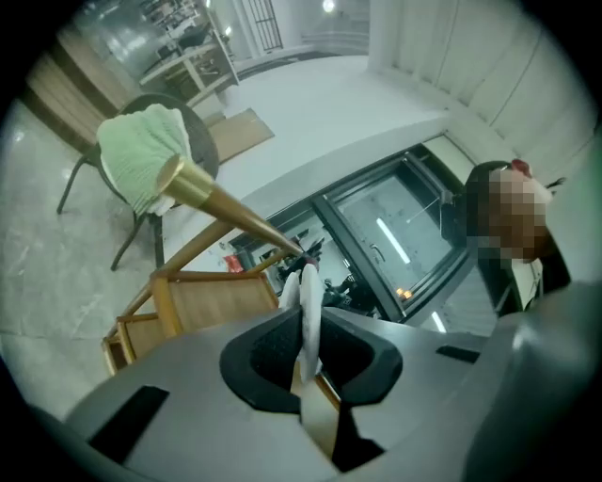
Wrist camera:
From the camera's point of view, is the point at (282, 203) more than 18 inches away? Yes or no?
yes
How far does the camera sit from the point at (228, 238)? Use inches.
~32.6 inches
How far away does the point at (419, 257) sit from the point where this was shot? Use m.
~0.817 metres
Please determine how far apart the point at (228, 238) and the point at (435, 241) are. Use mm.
~1440 millimetres
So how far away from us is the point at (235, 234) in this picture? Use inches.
~32.9 inches
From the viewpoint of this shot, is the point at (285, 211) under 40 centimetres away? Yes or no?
no
